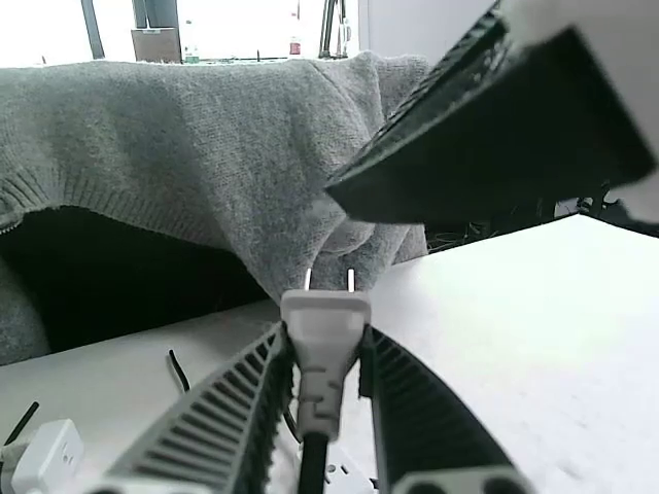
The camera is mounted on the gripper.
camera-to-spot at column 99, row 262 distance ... 42.7 centimeters
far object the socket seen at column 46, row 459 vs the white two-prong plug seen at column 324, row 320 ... The socket
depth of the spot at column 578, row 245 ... 51.6 centimeters
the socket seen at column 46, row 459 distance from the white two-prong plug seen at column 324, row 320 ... 22.3 centimeters
